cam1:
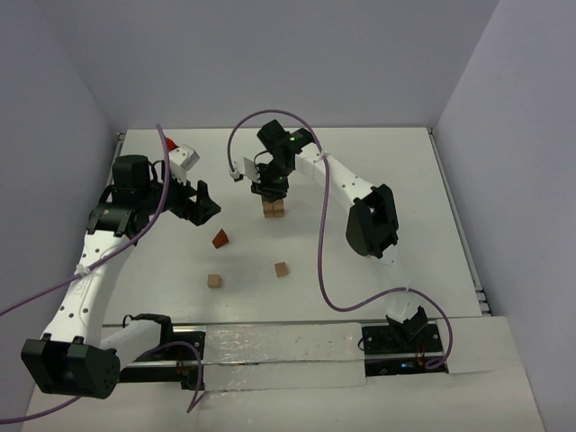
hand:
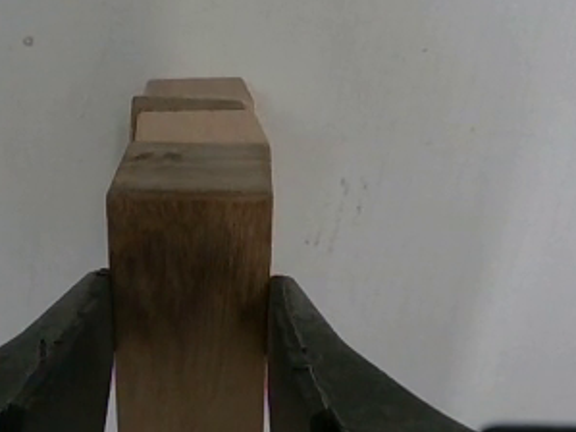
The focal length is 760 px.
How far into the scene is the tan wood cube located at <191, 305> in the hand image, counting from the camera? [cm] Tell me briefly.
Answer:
Somewhere near 14.1 centimetres.
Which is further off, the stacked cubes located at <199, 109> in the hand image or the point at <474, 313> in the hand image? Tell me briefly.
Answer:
Farther: the point at <474, 313> in the hand image
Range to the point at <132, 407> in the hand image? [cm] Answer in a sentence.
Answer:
The camera is 14.9 centimetres from the point at <132, 407> in the hand image.
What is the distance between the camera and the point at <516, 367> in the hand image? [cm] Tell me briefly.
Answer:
Estimated at 29.0 centimetres.
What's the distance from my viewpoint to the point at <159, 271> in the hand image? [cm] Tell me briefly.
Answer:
13.7 centimetres from the camera.
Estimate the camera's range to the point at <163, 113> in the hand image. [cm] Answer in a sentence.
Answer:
The point at <163, 113> in the hand image sits about 18.3 centimetres away.
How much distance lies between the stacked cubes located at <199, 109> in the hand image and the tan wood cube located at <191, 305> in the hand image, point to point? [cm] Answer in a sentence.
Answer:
That's roughly 6.7 centimetres.
